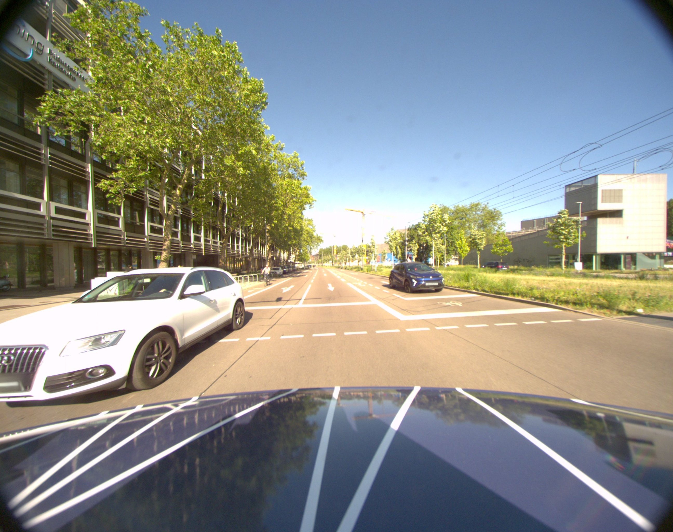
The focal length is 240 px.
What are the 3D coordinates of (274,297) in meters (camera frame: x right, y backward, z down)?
(-3.55, -13.14, 1.59)

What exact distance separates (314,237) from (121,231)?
4861cm

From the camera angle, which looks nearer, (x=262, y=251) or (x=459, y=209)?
(x=262, y=251)

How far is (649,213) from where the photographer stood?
32914mm

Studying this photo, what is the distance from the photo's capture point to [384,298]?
11.4m

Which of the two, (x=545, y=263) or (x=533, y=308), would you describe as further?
(x=545, y=263)

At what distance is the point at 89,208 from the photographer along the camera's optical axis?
606 inches

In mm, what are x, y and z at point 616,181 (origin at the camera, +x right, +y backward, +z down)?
(38617, -32790, -12080)

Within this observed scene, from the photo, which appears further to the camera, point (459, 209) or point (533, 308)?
point (459, 209)

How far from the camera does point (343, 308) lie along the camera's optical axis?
9.12 m

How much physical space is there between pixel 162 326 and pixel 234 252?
41892mm

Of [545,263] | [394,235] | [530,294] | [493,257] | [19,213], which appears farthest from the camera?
[493,257]

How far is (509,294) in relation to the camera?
32.3 feet

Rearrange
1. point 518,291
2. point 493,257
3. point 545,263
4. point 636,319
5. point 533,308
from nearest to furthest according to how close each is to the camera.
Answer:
point 636,319, point 533,308, point 518,291, point 545,263, point 493,257

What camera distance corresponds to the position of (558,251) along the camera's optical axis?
38.8 meters

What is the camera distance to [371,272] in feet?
110

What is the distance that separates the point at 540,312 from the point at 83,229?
2391 centimetres

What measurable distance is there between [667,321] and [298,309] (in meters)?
10.2

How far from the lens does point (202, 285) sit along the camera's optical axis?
15.7 feet

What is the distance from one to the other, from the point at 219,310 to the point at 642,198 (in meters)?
53.8

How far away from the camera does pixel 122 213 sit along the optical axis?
58.8ft

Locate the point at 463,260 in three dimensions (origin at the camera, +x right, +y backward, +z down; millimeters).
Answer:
(35955, -67390, -2374)

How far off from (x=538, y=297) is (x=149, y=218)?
29.7 m
